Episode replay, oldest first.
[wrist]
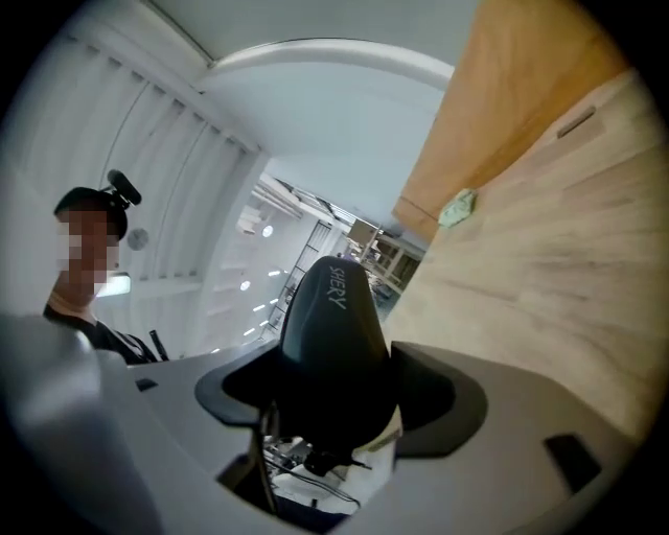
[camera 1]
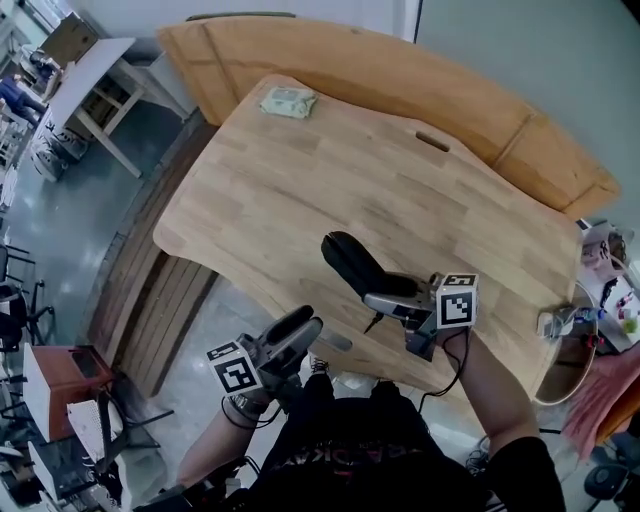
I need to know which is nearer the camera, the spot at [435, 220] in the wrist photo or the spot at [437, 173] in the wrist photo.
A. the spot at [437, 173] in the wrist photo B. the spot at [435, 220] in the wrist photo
A
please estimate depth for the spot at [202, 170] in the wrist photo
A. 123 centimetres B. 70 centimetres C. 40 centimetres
A
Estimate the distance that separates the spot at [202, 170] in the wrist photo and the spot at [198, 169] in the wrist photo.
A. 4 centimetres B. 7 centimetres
A
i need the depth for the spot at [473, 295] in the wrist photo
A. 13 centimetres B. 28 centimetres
B
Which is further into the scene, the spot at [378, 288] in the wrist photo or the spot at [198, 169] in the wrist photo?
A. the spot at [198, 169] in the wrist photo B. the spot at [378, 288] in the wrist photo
B
